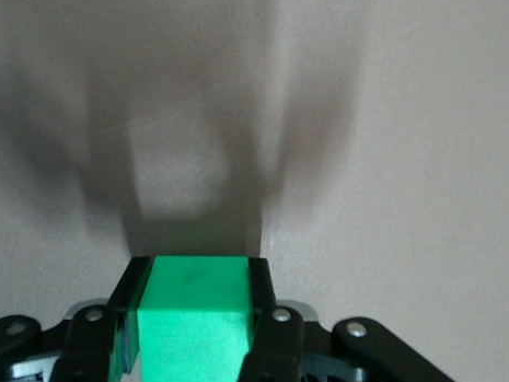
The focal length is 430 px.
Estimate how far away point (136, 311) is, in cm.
13.0
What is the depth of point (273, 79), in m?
0.142
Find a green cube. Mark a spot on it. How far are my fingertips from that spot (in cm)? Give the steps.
Where the fingertips would meet: at (198, 300), depth ≈ 16.4 cm
Green cube: at (194, 313), depth ≈ 12.2 cm
Forward = object depth - fingertip depth = 12.2 - 16.4 = -4.2 cm
Right of the fingertips ≈ 0.1 cm
Down from the fingertips ≈ -1.2 cm
Straight-line distance = √(forward² + right² + down²) = √((-4.2)² + 0.1² + (-1.2)²) = 4.4 cm
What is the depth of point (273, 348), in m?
0.097
